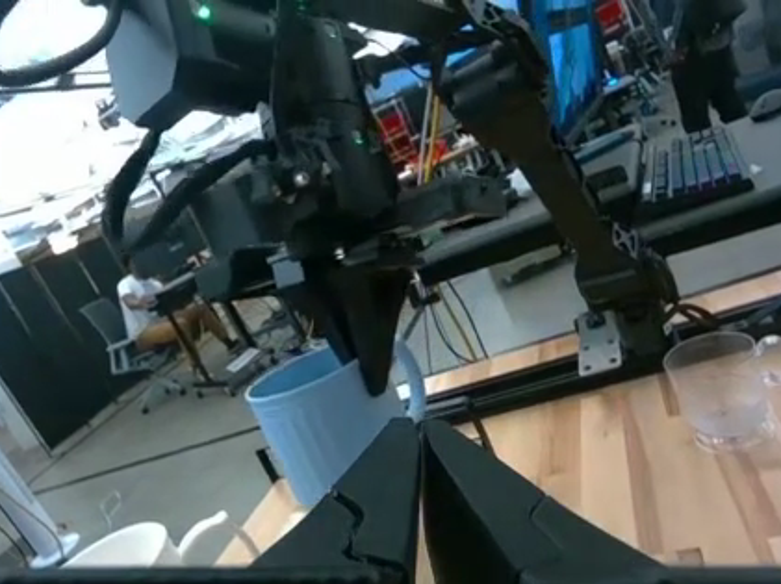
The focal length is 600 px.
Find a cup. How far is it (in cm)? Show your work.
Position in the image: (726, 368)
Edges: (719, 333), (755, 442)
Size in the image = sqrt((755 - 719)^2 + (442 - 333)^2) = 115 px
Real size ≈ 11.0 cm
Depth = focal length * real size / size in the image = 600 * 11.0 / 115 = 57.4 cm
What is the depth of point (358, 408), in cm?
33.4
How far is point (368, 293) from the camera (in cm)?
32.4
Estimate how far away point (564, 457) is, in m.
0.624
